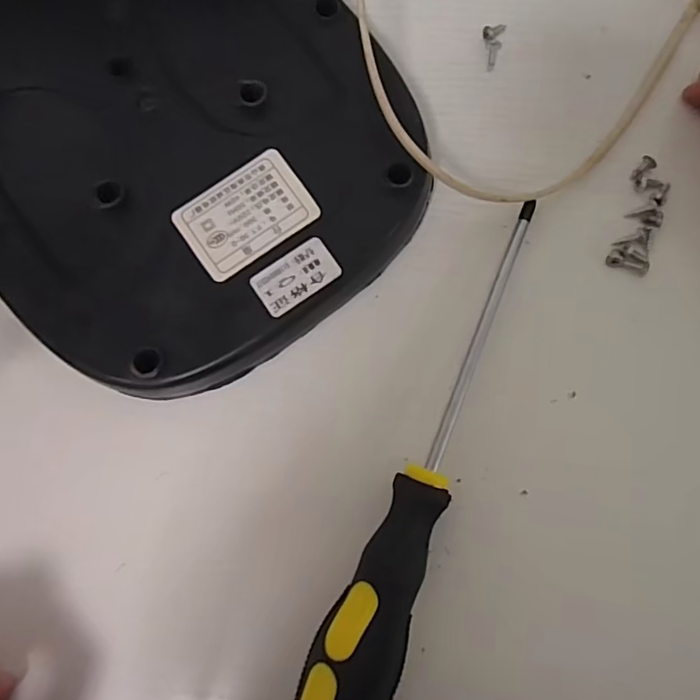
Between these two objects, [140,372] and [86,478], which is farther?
[86,478]

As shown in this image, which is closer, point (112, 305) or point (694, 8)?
point (112, 305)

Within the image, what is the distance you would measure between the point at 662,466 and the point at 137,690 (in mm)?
218

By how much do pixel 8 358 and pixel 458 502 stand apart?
19.1cm

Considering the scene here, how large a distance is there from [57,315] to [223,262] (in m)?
0.066

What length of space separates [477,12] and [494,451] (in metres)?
0.201

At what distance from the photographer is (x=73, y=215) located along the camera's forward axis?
21.8 cm

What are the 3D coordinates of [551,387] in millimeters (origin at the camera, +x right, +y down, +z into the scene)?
(84, 15, 217)

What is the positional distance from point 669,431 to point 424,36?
8.04 inches

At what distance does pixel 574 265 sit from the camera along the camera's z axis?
0.731 feet

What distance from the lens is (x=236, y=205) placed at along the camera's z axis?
21.7 centimetres

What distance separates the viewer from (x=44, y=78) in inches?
9.05

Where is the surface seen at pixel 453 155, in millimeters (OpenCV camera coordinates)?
(47, -87, 234)

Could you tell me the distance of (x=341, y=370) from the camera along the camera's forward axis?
228 millimetres

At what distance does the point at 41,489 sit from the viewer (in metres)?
0.225

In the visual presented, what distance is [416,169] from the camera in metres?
0.209

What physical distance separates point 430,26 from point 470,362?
0.158 m

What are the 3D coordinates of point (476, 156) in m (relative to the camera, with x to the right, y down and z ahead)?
(0.057, -0.087, 0.234)

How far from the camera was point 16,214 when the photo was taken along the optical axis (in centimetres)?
22.3

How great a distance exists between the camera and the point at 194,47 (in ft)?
0.756

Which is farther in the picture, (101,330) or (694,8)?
(694,8)
